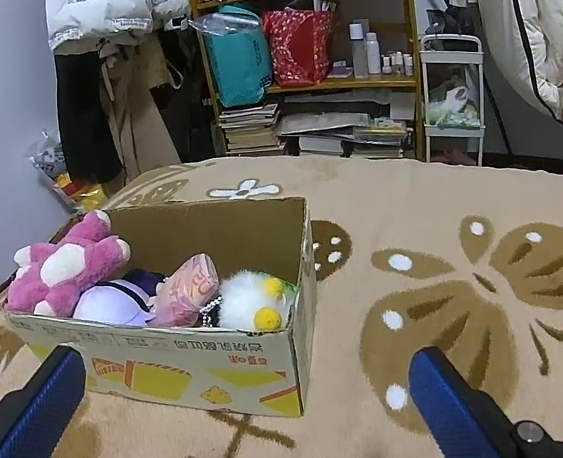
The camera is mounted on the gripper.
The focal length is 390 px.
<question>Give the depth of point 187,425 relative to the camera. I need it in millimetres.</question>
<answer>Roughly 276 millimetres.</answer>
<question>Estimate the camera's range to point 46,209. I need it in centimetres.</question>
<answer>Roughly 124.2 centimetres.</answer>
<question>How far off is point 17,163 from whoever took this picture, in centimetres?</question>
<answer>Roughly 110.0 centimetres.</answer>
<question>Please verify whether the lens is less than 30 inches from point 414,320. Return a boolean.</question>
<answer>True</answer>
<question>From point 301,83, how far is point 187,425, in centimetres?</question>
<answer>Roughly 109.4 centimetres.</answer>
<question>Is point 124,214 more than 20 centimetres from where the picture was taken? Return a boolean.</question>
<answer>True</answer>
